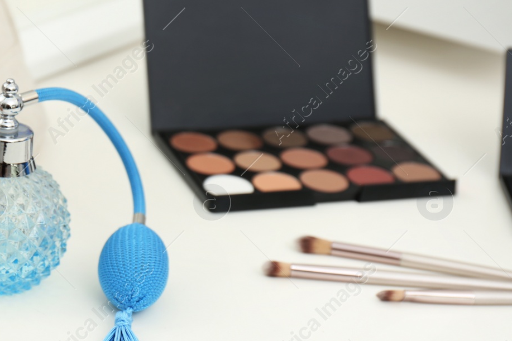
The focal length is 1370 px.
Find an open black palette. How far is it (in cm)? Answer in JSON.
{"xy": [274, 94], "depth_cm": 83.6}
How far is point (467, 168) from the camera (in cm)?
81.1
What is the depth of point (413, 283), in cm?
67.4
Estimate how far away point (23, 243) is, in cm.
63.3
